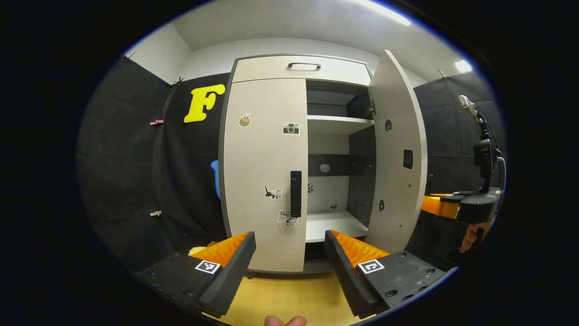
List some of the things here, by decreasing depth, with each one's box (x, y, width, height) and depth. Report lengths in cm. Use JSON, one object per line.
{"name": "yellow letter F", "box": [184, 84, 41, 39], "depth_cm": 75.9}
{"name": "white cabinet", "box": [219, 51, 208, 222], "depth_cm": 72.6}

